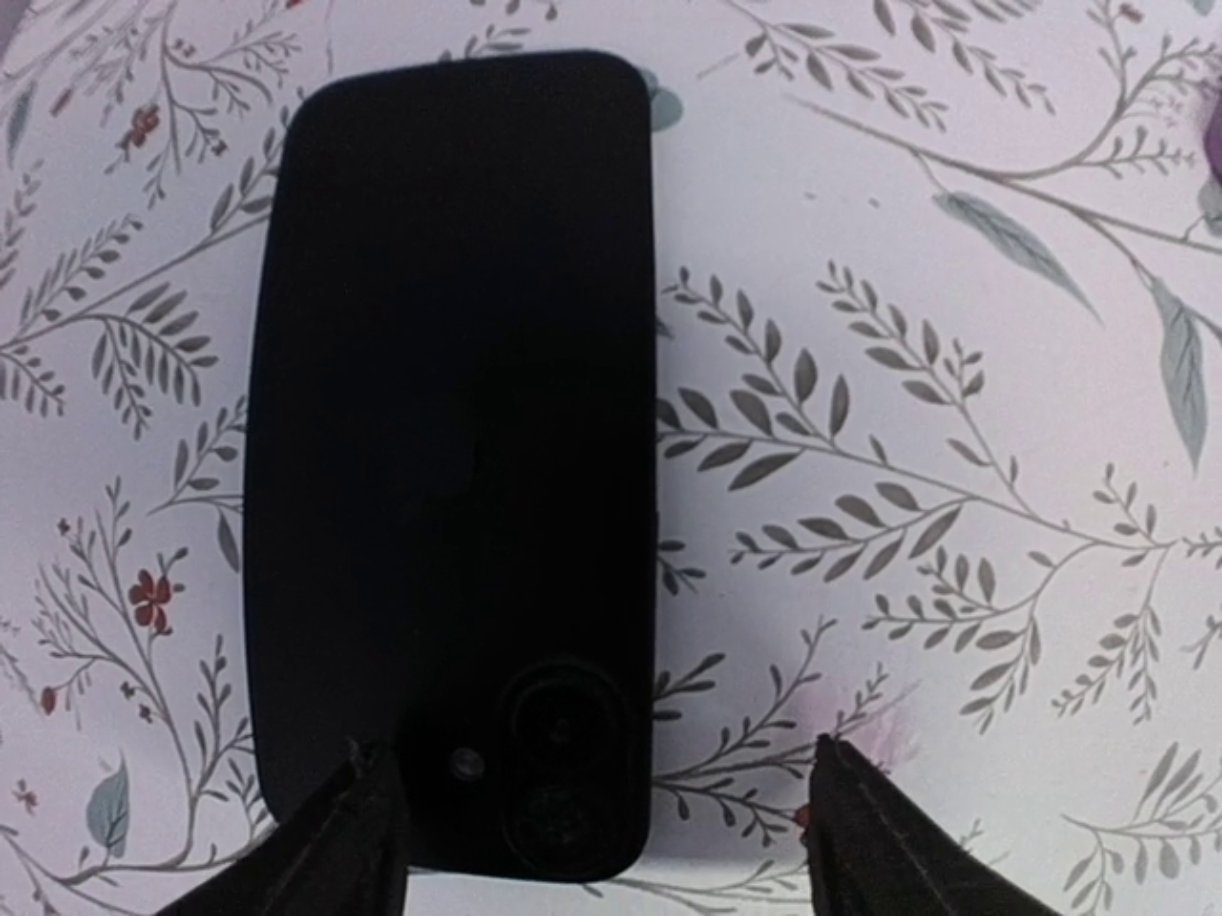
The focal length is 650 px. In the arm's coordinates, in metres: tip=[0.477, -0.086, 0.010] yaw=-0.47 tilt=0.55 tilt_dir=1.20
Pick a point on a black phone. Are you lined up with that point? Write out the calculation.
Black phone: pixel (451, 506)
Where the gripper would land: (608, 771)
Error right in the image ≈ -0.024 m
Error up in the image ≈ 0.044 m
Image right, in the arm's axes = (cos(yaw), sin(yaw)) = (cos(-0.47), sin(-0.47)) = (0.892, -0.453)
Image up, in the arm's axes = (-sin(yaw), cos(yaw)) = (0.453, 0.892)
Move = error right · image right + error up · image up = -0.024 · (0.892, -0.453) + 0.044 · (0.453, 0.892) = (-0.001, 0.050) m
Goal = tip + move = (0.477, -0.086) + (-0.001, 0.050) = (0.476, -0.036) m
Distance to move = √((-0.001)² + 0.050²) = 0.050 m
Lined up (within 0.02 m)? 0.050 ≥ 0.02, so no
